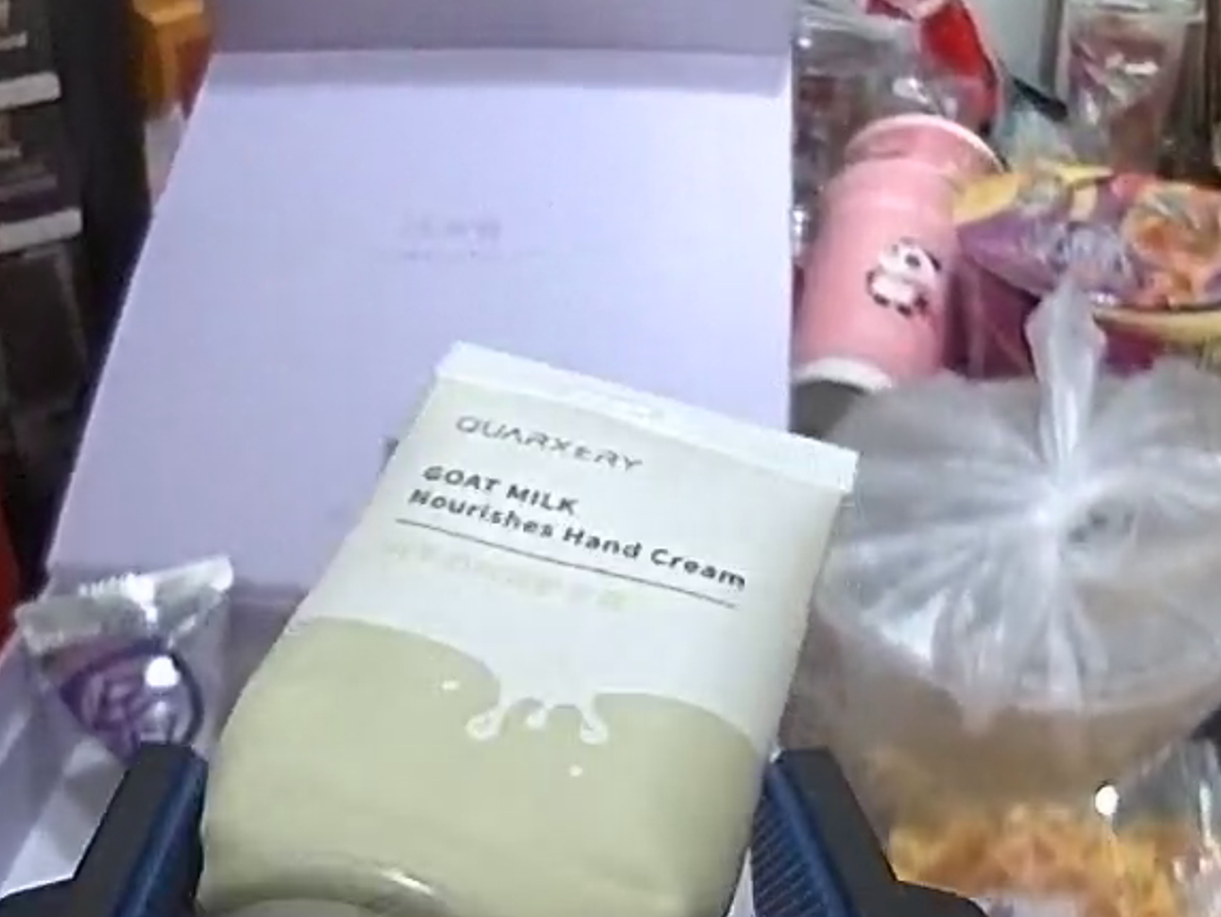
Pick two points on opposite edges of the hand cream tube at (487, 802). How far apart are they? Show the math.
True size ≈ 4.7 cm
Edges: (224, 729), (738, 873)
Apparent size = √((738 - 224)² + (873 - 729)²) = 534 px
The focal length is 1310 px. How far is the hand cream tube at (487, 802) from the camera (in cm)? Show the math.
Depth = focal length × true size / apparent size = 1310 × 4.7 / 534 = 11.5 cm
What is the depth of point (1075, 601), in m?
0.303
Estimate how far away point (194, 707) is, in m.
0.348
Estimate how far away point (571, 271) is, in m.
0.416
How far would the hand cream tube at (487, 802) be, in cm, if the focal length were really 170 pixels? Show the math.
Depth = focal length × true size / apparent size = 170 × 4.7 / 534 = 1.5 cm
